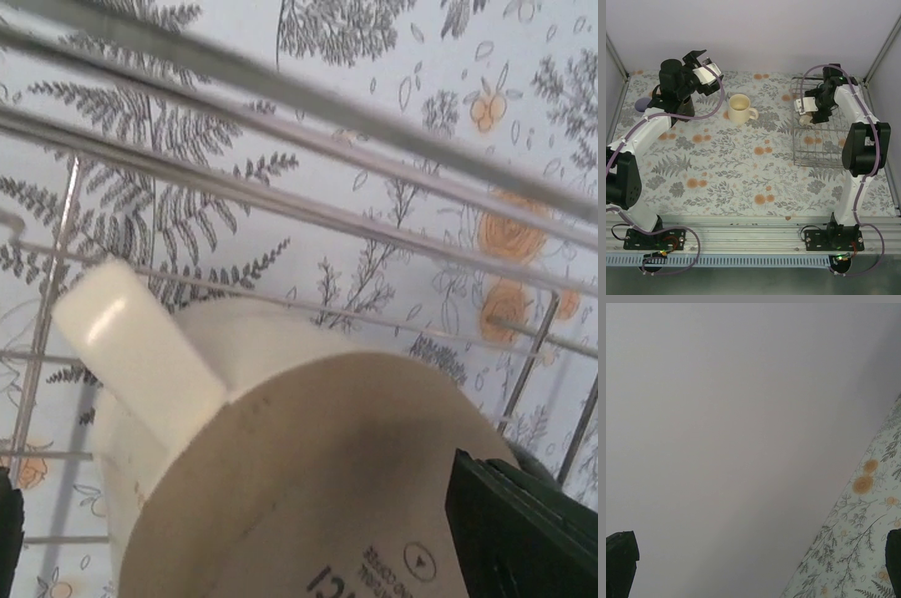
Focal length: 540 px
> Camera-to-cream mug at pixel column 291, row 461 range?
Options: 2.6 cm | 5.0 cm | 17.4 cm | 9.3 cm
9.3 cm
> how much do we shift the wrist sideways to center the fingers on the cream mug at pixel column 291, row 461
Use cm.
0.8 cm to the right.
